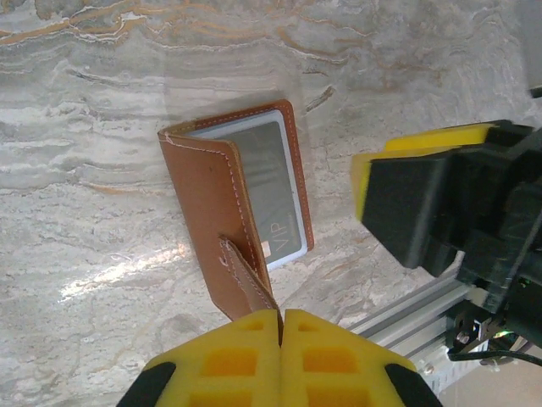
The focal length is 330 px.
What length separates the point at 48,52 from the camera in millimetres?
150

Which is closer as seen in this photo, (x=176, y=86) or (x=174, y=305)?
(x=176, y=86)

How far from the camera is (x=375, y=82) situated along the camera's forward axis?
227 mm

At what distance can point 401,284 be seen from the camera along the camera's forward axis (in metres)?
0.31

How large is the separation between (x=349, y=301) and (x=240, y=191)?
0.20 metres

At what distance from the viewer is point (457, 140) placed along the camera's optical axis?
0.603 ft

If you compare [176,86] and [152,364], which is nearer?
[152,364]

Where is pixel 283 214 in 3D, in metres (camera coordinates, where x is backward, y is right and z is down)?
(-0.216, 0.005, 0.007)

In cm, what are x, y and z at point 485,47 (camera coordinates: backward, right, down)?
(-25.9, 16.6, -12.4)

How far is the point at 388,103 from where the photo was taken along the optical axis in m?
0.24

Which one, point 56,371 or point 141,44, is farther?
point 56,371

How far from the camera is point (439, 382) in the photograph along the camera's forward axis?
0.38 meters

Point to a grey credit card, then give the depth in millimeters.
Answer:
(275, 182), 206 millimeters

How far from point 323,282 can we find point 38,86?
219mm

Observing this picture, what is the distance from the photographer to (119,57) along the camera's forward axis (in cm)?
16.1

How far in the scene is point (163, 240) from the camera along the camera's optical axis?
199 mm

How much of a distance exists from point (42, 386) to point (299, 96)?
9.17 inches

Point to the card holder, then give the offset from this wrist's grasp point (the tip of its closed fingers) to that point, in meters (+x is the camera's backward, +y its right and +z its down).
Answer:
[204,204], offset (-0.067, -0.035, -0.035)

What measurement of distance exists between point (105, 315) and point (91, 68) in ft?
0.46
